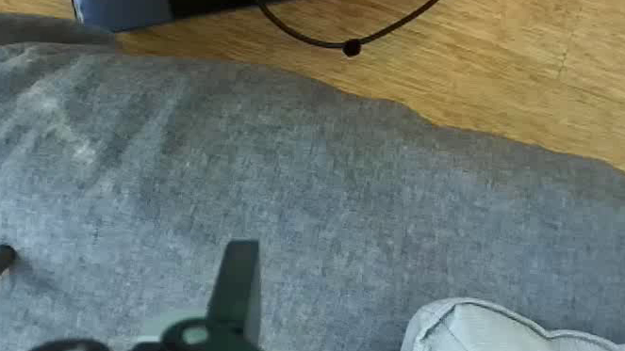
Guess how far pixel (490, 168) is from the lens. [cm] ~78.3 cm
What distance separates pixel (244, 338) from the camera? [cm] ~11.8 cm
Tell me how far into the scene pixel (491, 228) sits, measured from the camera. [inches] ~29.4 in
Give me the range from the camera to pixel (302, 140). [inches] ~29.6 in
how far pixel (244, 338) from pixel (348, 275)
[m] ~0.574 m
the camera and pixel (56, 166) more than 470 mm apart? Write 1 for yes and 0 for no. 1
